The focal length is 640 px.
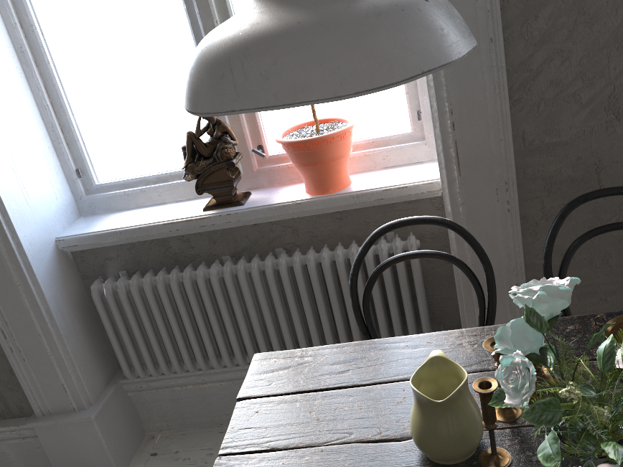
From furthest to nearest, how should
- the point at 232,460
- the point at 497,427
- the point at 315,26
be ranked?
the point at 232,460 → the point at 497,427 → the point at 315,26

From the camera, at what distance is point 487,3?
1.59 metres

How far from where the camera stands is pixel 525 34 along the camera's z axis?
1634mm

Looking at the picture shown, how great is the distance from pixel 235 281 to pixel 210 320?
168mm

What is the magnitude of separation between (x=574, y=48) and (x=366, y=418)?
109 cm

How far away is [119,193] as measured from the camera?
7.90 ft

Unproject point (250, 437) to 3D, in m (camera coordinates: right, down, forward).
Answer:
(-0.13, 0.42, 1.33)

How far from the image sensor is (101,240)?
88.9 inches

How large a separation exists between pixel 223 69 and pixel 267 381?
96 centimetres

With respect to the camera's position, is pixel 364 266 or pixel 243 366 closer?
pixel 364 266

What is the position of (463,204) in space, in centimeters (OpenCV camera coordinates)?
(44, -8, 181)

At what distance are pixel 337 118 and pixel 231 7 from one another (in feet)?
1.62

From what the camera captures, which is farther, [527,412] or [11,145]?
[11,145]

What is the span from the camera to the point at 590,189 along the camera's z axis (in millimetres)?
1774

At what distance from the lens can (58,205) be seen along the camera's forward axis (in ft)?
7.66

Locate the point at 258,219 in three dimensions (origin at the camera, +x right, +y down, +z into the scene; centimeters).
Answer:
(-18, -5, 216)

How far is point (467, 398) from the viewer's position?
1099mm

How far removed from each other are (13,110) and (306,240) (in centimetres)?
105

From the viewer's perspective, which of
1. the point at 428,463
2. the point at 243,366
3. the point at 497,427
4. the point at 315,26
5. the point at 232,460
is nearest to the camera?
the point at 315,26

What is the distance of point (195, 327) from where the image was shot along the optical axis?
2.34 metres

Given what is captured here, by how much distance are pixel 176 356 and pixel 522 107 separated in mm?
1491

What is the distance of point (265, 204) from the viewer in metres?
2.13
